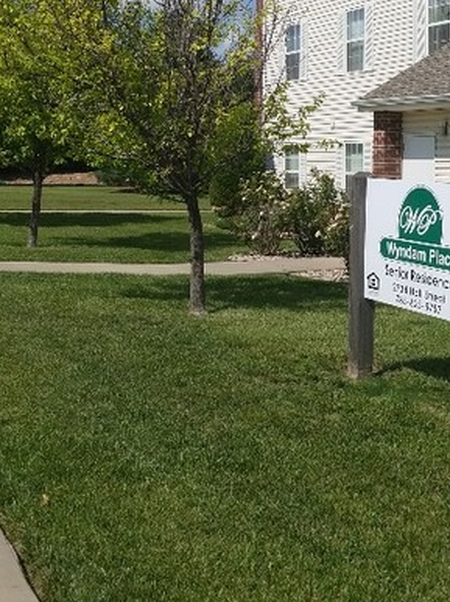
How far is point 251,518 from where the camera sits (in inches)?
199

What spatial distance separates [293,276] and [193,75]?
502 cm

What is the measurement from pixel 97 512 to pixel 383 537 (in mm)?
1379

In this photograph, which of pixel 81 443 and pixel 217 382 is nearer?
pixel 81 443

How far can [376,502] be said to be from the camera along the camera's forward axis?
527 centimetres

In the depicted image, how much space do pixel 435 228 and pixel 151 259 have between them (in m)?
10.4

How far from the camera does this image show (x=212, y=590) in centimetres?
427

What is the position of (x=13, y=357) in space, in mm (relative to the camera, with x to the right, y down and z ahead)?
(-1719, 445, 8641)

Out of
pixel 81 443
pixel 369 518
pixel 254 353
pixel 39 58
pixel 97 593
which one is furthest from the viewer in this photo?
pixel 39 58

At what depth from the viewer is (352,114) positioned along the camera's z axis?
2154 cm

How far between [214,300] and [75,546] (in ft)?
25.9

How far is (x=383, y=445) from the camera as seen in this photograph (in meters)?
6.27

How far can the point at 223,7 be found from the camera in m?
11.0

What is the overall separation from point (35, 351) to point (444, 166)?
9877 millimetres

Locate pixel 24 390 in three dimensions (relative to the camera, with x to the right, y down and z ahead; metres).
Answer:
(-1.41, 0.62, 7.50)

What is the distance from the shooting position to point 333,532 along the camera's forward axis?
488cm

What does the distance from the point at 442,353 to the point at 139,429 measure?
346 cm

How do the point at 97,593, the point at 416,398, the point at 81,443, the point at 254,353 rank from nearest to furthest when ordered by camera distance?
the point at 97,593, the point at 81,443, the point at 416,398, the point at 254,353

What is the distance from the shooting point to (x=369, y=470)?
19.0 feet

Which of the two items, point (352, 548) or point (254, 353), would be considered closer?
point (352, 548)

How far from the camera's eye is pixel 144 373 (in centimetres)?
811

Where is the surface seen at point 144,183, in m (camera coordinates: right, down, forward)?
(-0.98, -1.42, 12.38)

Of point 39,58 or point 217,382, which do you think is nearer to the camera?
point 217,382
